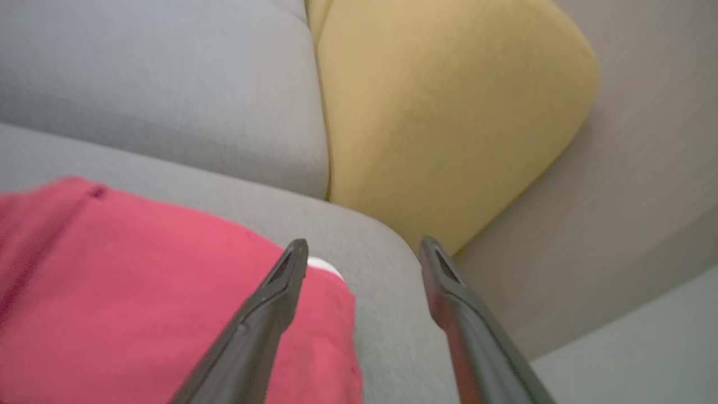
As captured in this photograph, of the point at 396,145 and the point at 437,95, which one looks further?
the point at 396,145

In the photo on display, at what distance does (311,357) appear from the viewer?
0.183m

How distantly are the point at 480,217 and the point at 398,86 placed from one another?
266 millimetres

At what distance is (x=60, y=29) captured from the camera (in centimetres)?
41.4

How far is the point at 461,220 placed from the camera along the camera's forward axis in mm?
493

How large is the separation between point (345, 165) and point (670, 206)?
0.458 m

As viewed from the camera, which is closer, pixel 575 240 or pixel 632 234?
pixel 632 234

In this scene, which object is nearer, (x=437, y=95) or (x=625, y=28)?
(x=437, y=95)

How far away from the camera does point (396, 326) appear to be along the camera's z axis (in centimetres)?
27.8

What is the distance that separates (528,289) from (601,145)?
0.254 m

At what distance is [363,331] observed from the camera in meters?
0.254

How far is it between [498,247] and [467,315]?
52.0 centimetres

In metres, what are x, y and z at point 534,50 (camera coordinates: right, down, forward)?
(0.218, -0.217, 0.336)

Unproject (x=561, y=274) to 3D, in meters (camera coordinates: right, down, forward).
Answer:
(0.317, 0.078, 0.429)

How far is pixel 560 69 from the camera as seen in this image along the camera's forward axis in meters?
0.353

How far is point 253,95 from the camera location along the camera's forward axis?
1.721 ft

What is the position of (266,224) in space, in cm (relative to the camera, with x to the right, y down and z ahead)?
(-10.2, 0.0, 30.3)

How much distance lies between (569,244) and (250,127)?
1.782ft

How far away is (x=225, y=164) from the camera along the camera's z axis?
0.405 m

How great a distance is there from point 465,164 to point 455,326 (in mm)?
380

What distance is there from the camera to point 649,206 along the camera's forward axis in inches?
13.67
